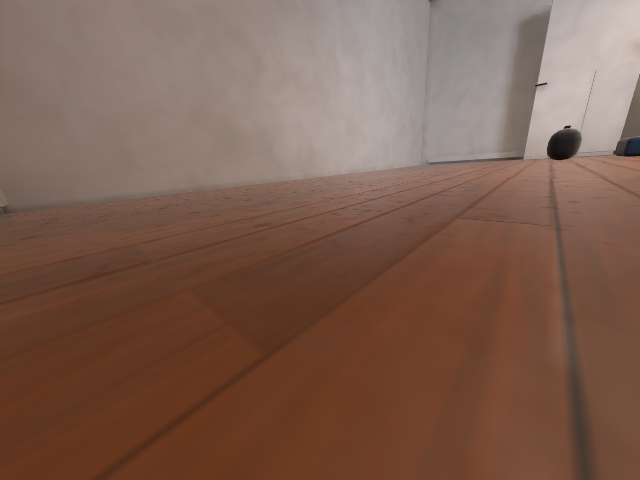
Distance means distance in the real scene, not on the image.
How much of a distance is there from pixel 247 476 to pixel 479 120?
5261 millimetres

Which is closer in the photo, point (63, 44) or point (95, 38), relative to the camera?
point (63, 44)

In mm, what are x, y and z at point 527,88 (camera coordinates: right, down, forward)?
(3155, -2304, 3511)

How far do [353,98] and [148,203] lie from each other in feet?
8.937

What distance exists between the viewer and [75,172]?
4.228 feet

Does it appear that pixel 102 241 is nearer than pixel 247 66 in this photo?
Yes

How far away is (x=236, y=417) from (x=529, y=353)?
0.549 feet

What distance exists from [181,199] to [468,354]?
1.380 meters

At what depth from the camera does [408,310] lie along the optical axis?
0.601 ft

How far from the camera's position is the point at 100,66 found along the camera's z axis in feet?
4.248

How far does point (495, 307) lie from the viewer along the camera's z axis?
0.589ft

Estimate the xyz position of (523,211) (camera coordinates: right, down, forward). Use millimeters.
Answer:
(408, -57, 463)

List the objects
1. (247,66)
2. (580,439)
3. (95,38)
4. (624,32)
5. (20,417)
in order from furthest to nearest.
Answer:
(624,32)
(247,66)
(95,38)
(20,417)
(580,439)

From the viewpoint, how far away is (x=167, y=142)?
1.577 metres

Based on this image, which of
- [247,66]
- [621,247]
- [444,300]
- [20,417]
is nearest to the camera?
[20,417]

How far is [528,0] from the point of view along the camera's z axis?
3.278 meters

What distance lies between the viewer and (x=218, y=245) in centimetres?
38.6

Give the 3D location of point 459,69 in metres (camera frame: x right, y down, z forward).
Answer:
(2.413, -2.950, 3.994)

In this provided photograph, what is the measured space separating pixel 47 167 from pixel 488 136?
531.9 centimetres

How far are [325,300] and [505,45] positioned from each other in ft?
17.519

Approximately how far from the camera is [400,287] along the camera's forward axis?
0.218m

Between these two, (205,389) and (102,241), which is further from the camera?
(102,241)

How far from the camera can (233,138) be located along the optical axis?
1900 mm
